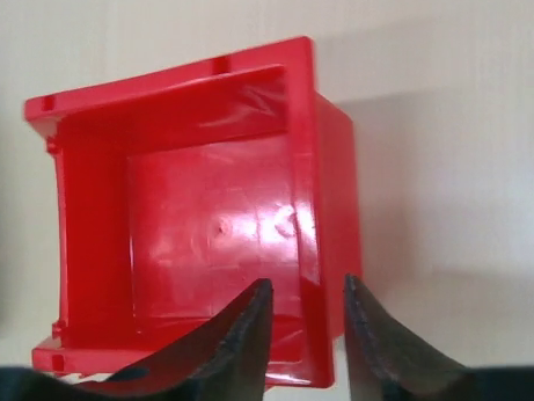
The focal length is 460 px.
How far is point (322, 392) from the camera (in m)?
0.24
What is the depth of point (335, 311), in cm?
16.3
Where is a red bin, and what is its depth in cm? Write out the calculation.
Location: (183, 238)
Endpoints: (59, 220), (358, 210)
Span in the image = √((358 − 59)² + (220 − 210)²) = 299 px
True span ≈ 15.6 cm
Distance = focal length × true span ÷ span in the image = 460 × 15.6 ÷ 299 = 24.0 cm
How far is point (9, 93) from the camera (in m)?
0.33
